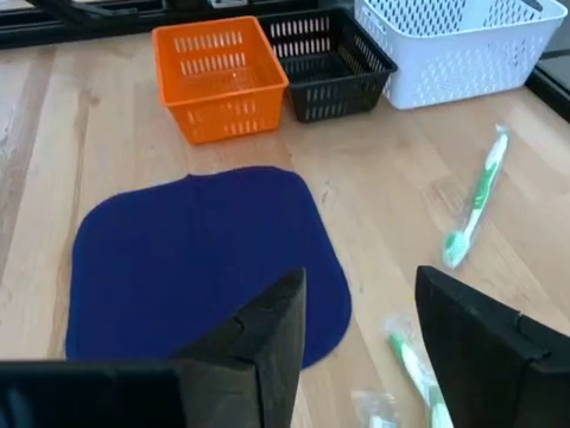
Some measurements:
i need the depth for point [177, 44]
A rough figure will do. 44 centimeters or so.
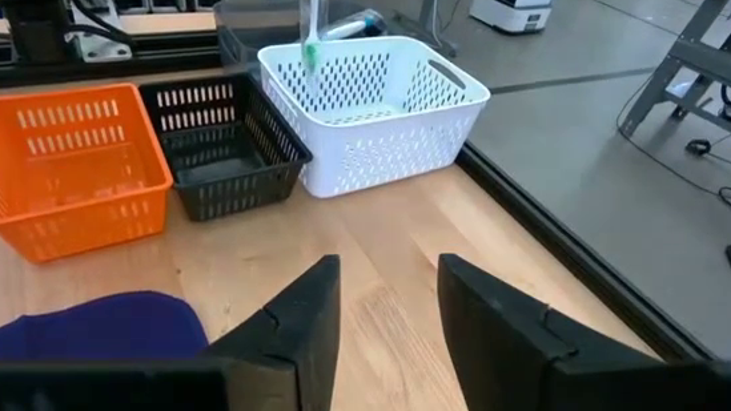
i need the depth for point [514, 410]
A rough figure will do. 7 centimeters or so.
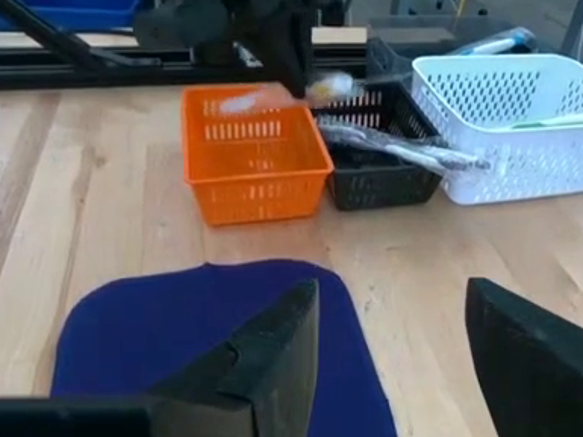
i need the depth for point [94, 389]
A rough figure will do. 30 centimeters or so.
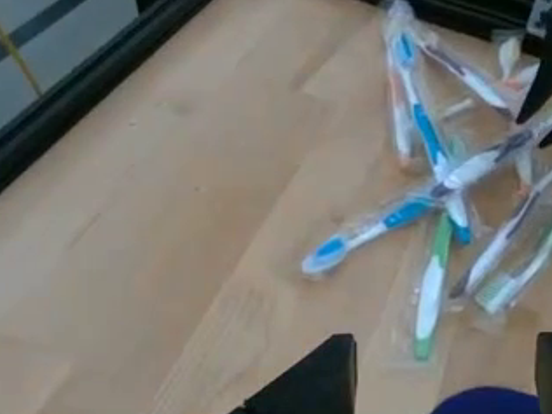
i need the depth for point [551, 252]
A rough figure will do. 36 centimeters or so.
